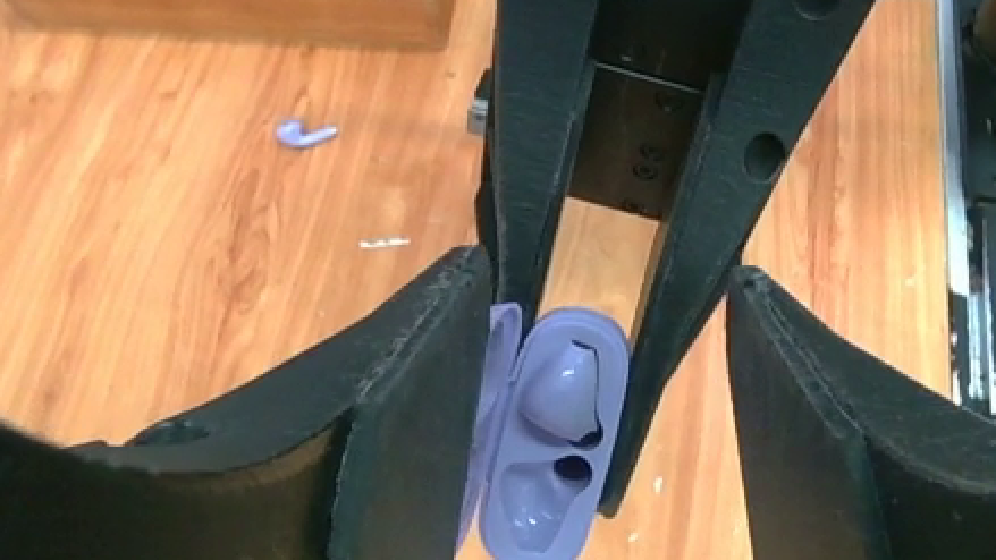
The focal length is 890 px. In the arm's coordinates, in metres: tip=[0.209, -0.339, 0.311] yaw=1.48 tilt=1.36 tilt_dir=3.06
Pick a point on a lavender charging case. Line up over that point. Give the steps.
Lavender charging case: pixel (552, 418)
Going straight down, the gripper lands at: (604, 307)
Gap right in the image: about -0.009 m
Gap up in the image: about -0.020 m
Image right, in the arm's axes = (cos(yaw), sin(yaw)) = (cos(1.48), sin(1.48)) = (0.091, 0.996)
Image up, in the arm's axes = (-sin(yaw), cos(yaw)) = (-0.996, 0.091)
Move = gap right * image right + gap up * image up = -0.009 * (0.091, 0.996) + (-0.020) * (-0.996, 0.091) = (0.019, -0.011) m
Target = tip + move = (0.209, -0.339) + (0.019, -0.011) = (0.228, -0.350) m
Distance to move = sqrt(0.019^2 + (-0.011)^2) = 0.022 m
Lined up before the move (within 0.02 m)? 0.022 >= 0.02, so no
